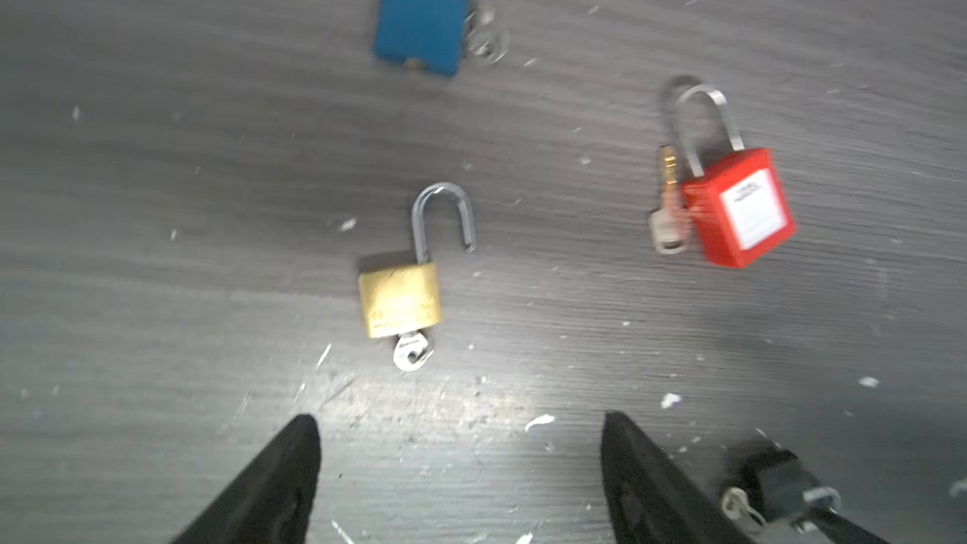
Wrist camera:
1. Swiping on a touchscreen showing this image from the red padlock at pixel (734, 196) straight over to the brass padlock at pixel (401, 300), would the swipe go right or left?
left
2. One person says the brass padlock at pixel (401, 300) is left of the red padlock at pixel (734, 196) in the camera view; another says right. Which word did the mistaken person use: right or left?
right
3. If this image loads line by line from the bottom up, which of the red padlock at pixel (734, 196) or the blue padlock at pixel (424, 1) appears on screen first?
the red padlock
